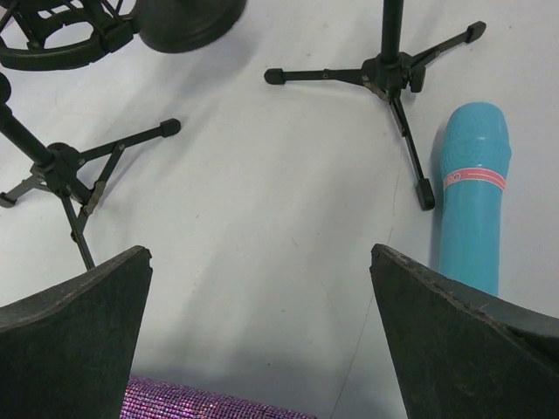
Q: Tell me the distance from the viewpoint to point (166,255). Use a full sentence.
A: In camera coordinates, point (166,255) has a depth of 30.6 centimetres.
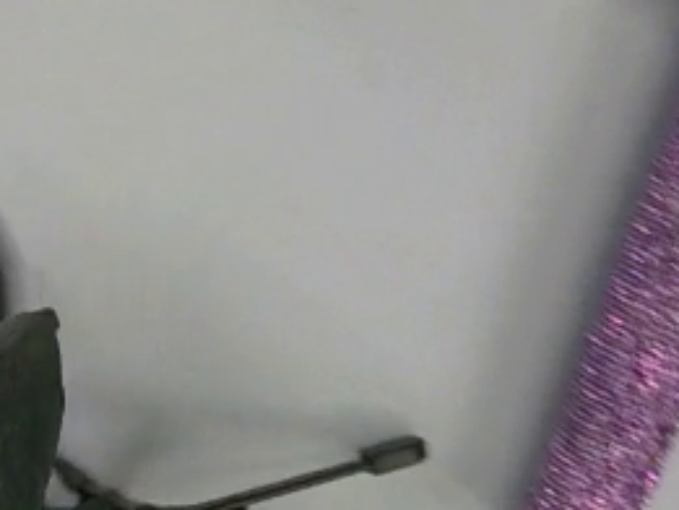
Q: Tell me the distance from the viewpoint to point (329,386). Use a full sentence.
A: In camera coordinates, point (329,386) has a depth of 39.9 centimetres.
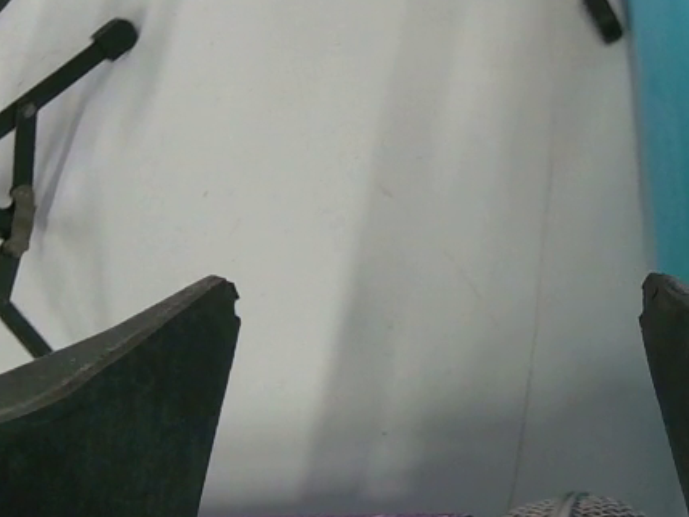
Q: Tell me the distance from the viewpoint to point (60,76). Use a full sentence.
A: In camera coordinates, point (60,76) has a depth of 34.5 centimetres.
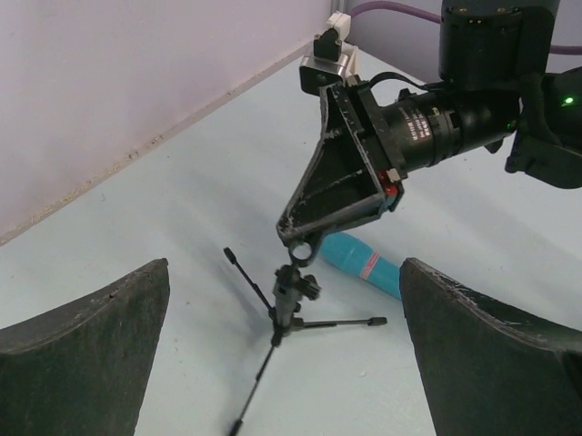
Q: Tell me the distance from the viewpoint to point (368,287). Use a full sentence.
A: In camera coordinates, point (368,287) has a depth of 49.8 centimetres.
